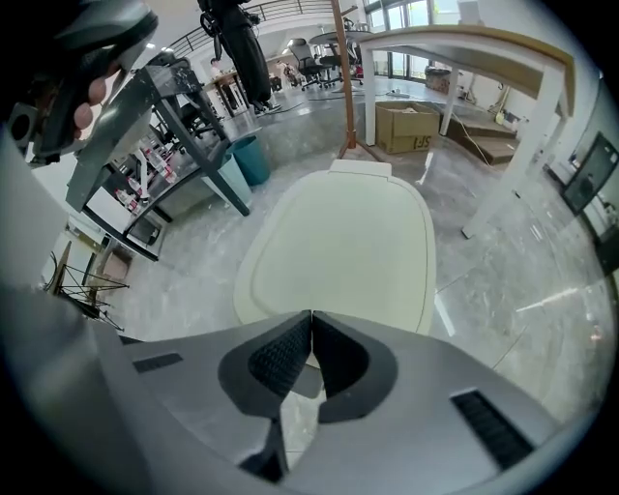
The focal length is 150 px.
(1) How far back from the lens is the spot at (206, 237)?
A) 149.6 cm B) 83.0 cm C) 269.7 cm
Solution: B) 83.0 cm
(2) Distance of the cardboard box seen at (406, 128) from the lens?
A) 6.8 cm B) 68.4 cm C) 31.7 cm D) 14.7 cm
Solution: B) 68.4 cm
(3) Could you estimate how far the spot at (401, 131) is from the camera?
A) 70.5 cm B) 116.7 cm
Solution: A) 70.5 cm
